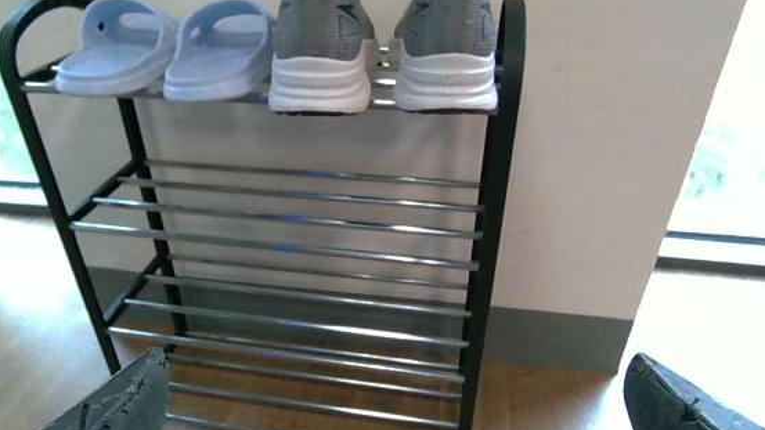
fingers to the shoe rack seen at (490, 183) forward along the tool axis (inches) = 15
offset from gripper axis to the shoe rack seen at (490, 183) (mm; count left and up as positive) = -116, -132
